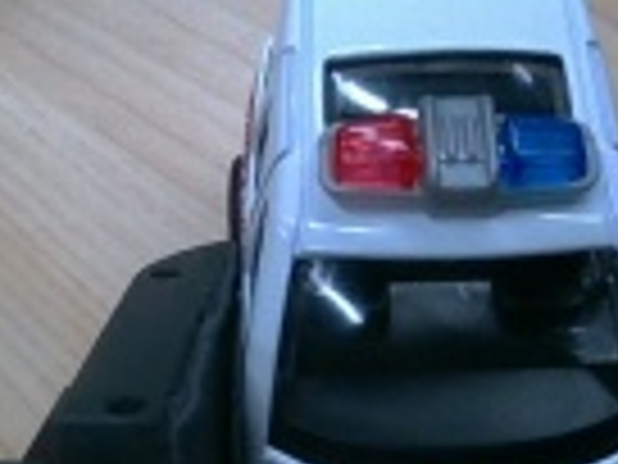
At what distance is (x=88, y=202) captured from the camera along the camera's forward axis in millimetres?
131

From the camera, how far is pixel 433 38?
0.09 m

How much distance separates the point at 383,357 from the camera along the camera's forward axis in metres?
0.08

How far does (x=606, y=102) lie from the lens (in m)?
0.09

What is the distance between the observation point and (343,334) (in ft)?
0.26

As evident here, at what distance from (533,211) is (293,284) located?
0.02 metres

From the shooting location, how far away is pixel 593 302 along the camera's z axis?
0.259 feet

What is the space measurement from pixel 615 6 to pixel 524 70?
0.07m

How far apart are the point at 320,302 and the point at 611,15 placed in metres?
0.09

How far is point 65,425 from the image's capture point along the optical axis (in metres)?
0.07

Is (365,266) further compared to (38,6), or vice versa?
(38,6)

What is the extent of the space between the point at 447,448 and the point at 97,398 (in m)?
0.03

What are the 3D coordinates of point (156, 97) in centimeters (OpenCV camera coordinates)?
(-2.1, -1.9, 14.0)

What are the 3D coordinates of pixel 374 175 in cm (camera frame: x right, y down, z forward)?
(0.5, -0.4, 7.8)

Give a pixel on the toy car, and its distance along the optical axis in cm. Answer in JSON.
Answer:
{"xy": [447, 270], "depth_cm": 7.9}

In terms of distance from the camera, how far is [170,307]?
8.3cm

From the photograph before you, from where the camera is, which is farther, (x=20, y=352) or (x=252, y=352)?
(x=20, y=352)

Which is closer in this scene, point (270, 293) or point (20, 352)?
point (270, 293)
